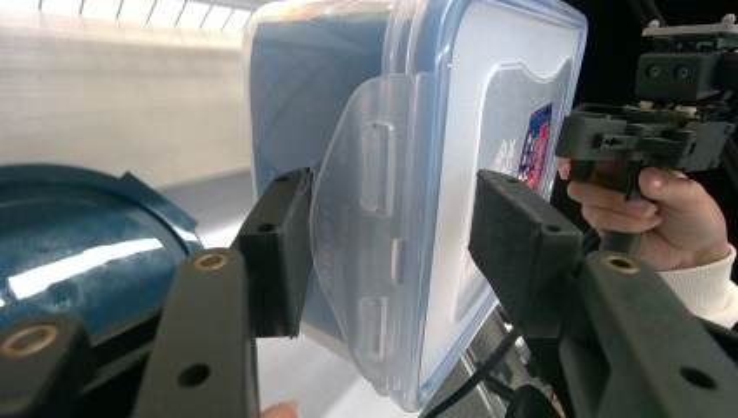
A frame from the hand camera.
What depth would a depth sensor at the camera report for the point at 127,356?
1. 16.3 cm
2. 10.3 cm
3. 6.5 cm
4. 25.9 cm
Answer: 3.
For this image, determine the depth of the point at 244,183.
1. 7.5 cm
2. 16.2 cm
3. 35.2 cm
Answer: 3.
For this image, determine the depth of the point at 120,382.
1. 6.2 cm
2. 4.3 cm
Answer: 1.
